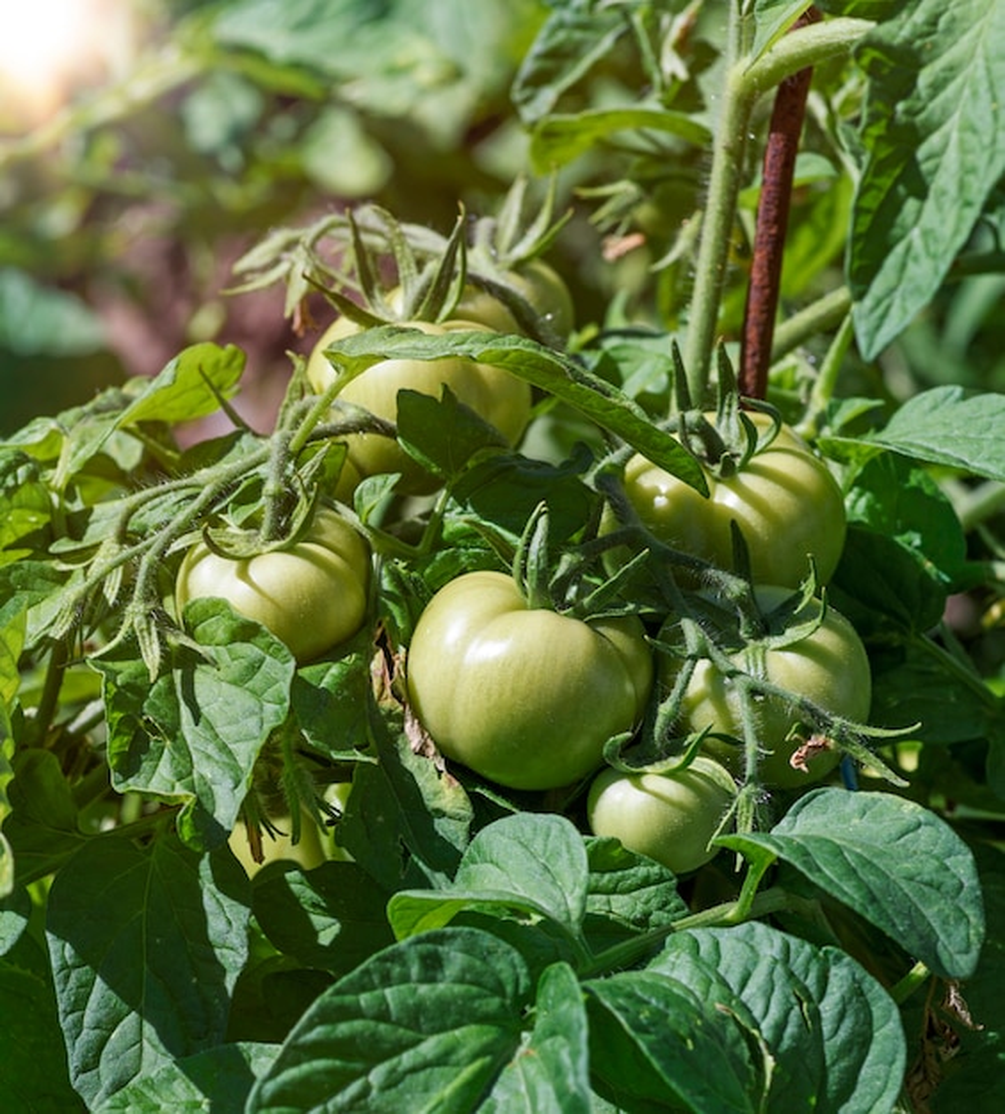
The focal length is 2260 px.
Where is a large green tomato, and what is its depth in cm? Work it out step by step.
Pixel: (523, 682)
Edge pixels: (410, 652), (641, 714)
Span in the image = sqrt((641 - 410)^2 + (714 - 652)^2) = 239 px
Actual span ≈ 6.8 cm
Distance = focal length * actual span / span in the image = 2260 * 6.8 / 239 = 64.3 cm
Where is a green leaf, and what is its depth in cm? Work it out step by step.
Pixel: (539, 376)
Edge pixels: (347, 337), (699, 465)
Span in the image = sqrt((699 - 347)^2 + (465 - 337)^2) = 375 px
Actual span ≈ 10.6 cm
Distance = focal length * actual span / span in the image = 2260 * 10.6 / 375 = 63.9 cm
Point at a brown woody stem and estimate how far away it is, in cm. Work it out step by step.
Pixel: (774, 225)
Edge pixels: (749, 395), (806, 11)
Span in the image = sqrt((806 - 749)^2 + (395 - 11)^2) = 388 px
Actual span ≈ 13.6 cm
Distance = focal length * actual span / span in the image = 2260 * 13.6 / 388 = 79.2 cm
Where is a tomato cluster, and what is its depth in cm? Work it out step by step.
Pixel: (609, 657)
Edge pixels: (198, 545), (860, 721)
Span in the image = sqrt((860 - 198)^2 + (721 - 545)^2) = 685 px
Actual span ≈ 19.9 cm
Distance = focal length * actual span / span in the image = 2260 * 19.9 / 685 = 65.7 cm
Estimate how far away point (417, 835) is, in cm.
64.9
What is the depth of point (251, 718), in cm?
62.7
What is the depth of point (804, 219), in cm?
104.5
